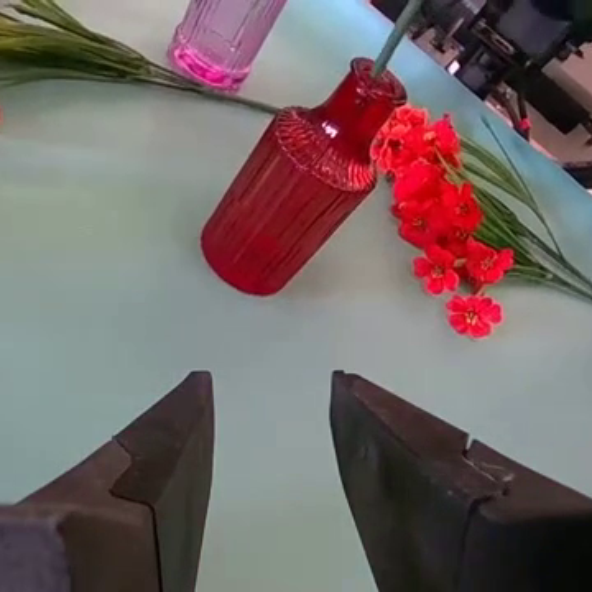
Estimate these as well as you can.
How wide does the red vase at column 306, row 180 measure? 2 in
Work out how long the red vase at column 306, row 180 is. 5 in
Depth reading at the red vase at column 306, row 180? 10 in
